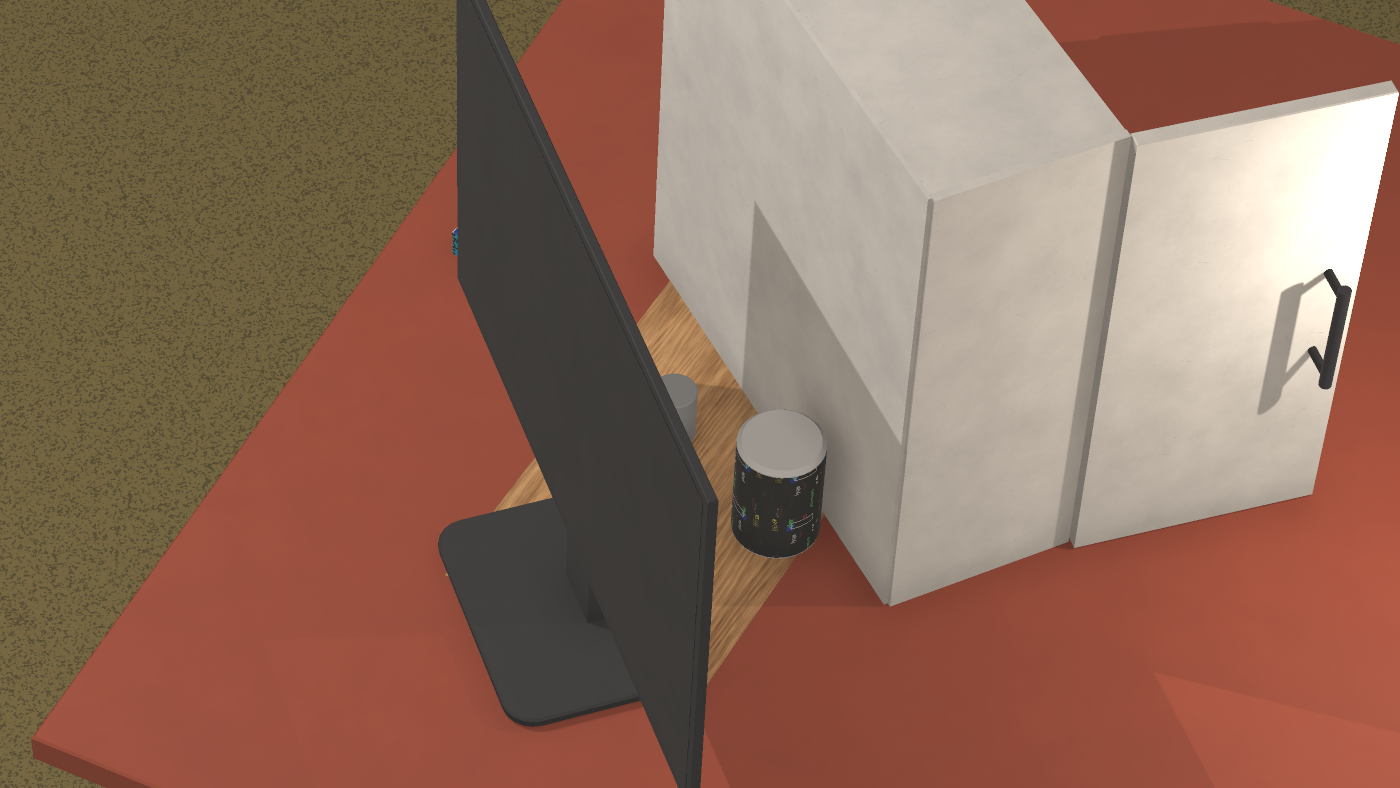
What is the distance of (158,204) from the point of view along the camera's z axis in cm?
503.6

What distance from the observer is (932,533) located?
357.0 centimetres

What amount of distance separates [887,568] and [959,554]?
0.066 metres

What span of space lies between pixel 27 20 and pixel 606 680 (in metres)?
1.956

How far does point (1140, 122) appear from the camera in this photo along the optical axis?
13.149ft

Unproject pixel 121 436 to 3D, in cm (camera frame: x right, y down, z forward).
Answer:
(-62.9, 4.6, 480.0)

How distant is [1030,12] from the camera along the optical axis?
3.407m

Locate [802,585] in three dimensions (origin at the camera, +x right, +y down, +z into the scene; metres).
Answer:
(0.084, 0.157, 3.628)

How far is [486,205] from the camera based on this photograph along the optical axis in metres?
3.538

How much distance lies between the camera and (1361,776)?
351.8cm

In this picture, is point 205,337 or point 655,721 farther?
point 205,337

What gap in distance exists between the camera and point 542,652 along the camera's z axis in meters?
3.557

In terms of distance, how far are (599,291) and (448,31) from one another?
2.049 m

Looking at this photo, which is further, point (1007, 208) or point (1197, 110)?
point (1197, 110)

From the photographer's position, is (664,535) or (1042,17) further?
(1042,17)

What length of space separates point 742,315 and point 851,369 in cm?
21.6

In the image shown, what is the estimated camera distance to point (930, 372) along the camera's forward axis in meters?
3.414
